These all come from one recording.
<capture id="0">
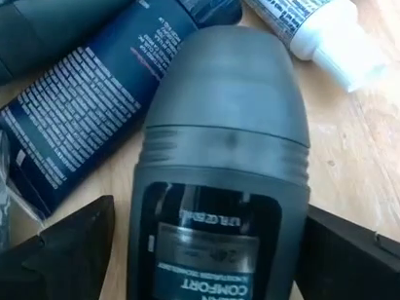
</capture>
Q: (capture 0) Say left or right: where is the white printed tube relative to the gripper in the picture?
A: Right
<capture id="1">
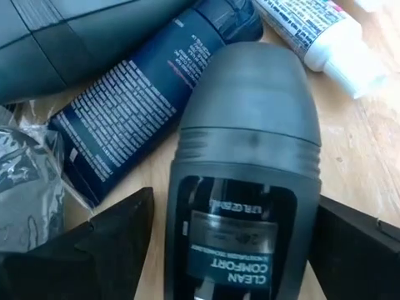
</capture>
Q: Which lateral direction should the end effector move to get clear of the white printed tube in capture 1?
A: Left
